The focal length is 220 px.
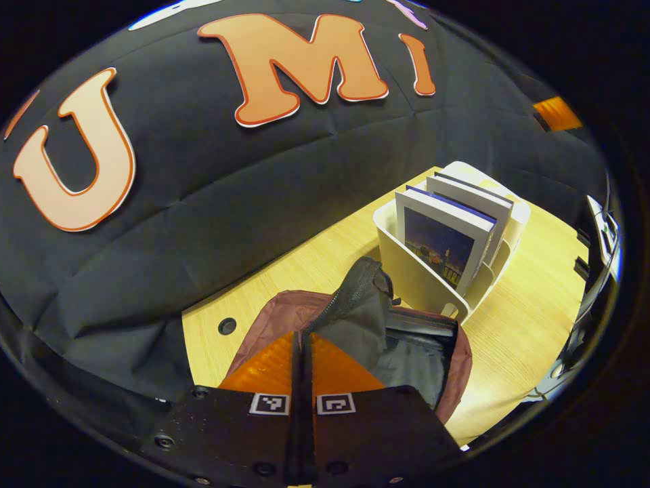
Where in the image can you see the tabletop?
(512, 339)

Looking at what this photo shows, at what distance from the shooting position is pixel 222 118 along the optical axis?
0.259 meters

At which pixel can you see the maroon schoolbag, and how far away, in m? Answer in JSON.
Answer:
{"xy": [282, 319], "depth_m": 0.344}

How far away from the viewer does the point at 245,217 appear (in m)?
0.410

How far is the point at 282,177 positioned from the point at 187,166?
0.183 meters

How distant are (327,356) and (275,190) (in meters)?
0.375

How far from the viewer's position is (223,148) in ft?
0.965

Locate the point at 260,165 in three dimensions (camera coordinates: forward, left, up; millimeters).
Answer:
(356, 113, 162)

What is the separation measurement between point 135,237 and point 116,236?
40 mm

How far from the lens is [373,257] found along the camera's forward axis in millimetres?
541

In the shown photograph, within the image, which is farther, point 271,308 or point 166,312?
point 166,312

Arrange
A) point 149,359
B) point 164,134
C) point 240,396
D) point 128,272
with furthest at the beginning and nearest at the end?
point 149,359
point 128,272
point 164,134
point 240,396

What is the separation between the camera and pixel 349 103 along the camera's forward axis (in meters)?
0.367

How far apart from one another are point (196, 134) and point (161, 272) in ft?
1.044

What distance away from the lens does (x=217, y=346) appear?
0.415 m

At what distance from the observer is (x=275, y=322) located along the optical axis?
0.343 meters

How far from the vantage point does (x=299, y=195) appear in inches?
18.07

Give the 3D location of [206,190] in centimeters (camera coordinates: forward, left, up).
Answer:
(32.4, 20.1, 10.9)

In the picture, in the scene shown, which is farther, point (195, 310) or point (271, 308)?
point (195, 310)
